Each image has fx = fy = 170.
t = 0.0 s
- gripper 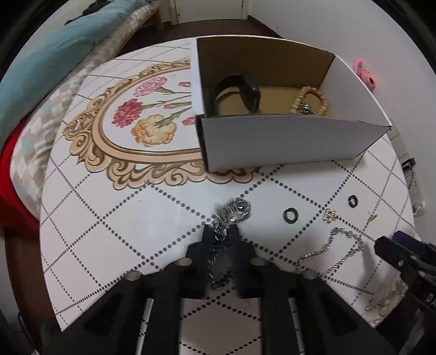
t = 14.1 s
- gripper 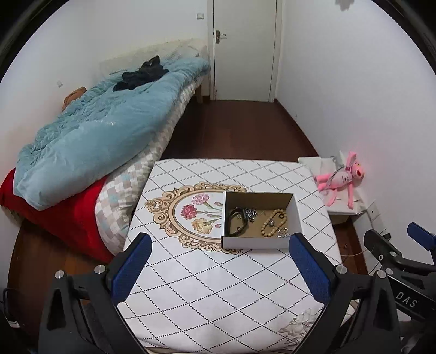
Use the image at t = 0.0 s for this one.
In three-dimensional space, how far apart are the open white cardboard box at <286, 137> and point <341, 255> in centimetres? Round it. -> 13
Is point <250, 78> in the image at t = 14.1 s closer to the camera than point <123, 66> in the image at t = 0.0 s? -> No
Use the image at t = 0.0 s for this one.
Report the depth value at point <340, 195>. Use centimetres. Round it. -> 14
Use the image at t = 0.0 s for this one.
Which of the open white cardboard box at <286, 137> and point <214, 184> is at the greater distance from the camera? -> point <214, 184>
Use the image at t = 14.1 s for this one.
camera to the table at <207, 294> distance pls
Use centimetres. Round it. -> 30
